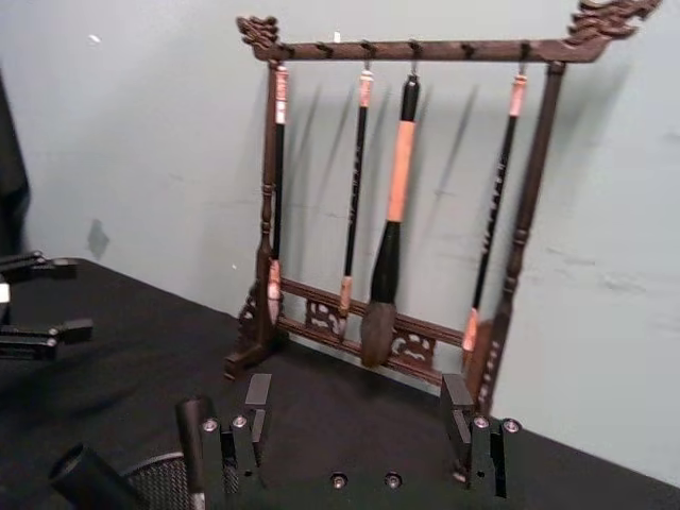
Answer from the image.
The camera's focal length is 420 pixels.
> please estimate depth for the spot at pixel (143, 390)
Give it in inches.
Approximately 16.6 inches.
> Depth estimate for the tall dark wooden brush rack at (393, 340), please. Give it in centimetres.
Approximately 39.9 centimetres.
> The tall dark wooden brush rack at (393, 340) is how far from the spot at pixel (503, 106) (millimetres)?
Approximately 230 millimetres.
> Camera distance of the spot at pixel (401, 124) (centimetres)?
Approximately 33.4 centimetres.
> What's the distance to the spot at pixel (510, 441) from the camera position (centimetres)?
Approximately 13.0 centimetres.
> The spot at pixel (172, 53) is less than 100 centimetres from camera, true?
Yep.
